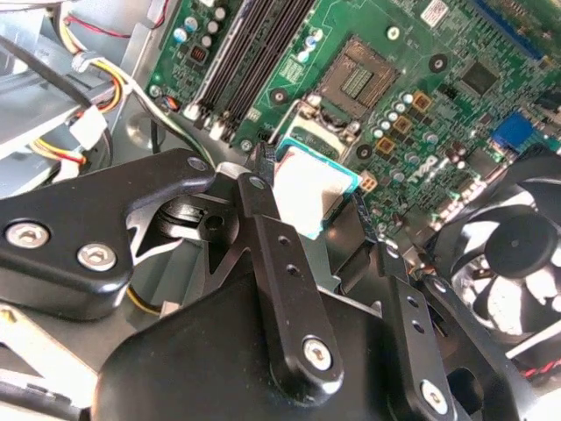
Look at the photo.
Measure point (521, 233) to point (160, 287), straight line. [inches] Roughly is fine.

Estimated: 9 inches.

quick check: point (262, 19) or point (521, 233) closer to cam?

Should be point (521, 233).

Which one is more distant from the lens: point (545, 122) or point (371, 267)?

Farther: point (545, 122)

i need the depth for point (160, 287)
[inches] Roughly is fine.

That's 10 inches.

